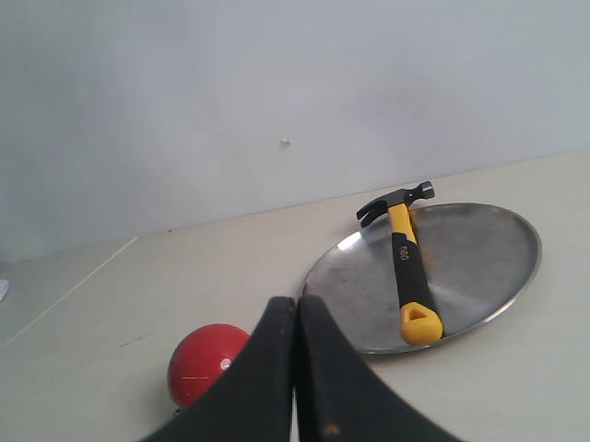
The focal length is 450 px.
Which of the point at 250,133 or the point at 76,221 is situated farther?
the point at 76,221

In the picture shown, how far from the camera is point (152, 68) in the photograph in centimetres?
79.3

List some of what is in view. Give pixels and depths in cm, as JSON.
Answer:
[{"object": "hammer", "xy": [407, 262], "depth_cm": 44.6}, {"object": "plate", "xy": [489, 250], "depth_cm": 48.4}, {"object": "red button", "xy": [204, 362], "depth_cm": 40.5}]

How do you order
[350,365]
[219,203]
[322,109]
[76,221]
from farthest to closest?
[76,221] → [219,203] → [322,109] → [350,365]

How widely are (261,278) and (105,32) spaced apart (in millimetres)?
505

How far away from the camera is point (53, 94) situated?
894 millimetres

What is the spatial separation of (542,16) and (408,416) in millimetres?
619

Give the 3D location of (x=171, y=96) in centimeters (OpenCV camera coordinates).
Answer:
(-21.7, -19.3, 81.0)

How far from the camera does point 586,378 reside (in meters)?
0.323

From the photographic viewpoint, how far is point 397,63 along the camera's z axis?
648 millimetres

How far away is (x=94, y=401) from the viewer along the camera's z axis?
1.827ft

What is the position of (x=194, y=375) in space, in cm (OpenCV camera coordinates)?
(-8.7, 14.9, 40.0)

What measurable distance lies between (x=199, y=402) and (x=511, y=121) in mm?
660

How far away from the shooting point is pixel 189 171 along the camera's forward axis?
894 millimetres

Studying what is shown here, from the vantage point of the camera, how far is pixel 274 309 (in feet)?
0.354

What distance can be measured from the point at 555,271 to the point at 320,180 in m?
0.437

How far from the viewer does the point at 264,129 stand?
0.783 meters

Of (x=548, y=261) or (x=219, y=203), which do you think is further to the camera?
(x=219, y=203)
